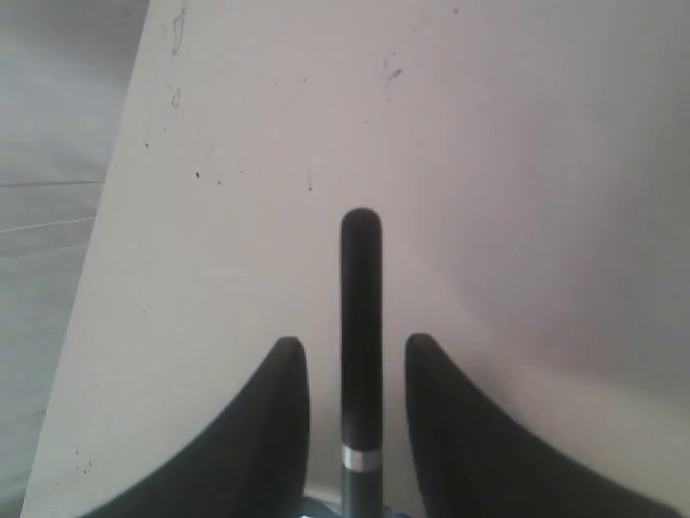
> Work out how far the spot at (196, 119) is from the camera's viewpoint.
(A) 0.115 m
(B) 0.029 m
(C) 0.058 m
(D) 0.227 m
(D) 0.227 m
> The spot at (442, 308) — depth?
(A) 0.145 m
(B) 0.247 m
(A) 0.145 m
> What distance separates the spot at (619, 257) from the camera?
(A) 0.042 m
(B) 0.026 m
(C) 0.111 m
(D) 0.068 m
(C) 0.111 m
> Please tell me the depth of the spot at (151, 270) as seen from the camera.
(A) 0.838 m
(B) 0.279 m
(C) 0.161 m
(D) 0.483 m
(B) 0.279 m
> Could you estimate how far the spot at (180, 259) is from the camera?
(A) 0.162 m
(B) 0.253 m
(B) 0.253 m
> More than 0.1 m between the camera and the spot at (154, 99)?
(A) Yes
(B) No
(A) Yes
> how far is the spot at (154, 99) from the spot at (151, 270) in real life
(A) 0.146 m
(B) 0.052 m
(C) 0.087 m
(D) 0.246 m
(C) 0.087 m
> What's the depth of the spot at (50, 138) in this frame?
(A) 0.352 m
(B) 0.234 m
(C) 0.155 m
(A) 0.352 m
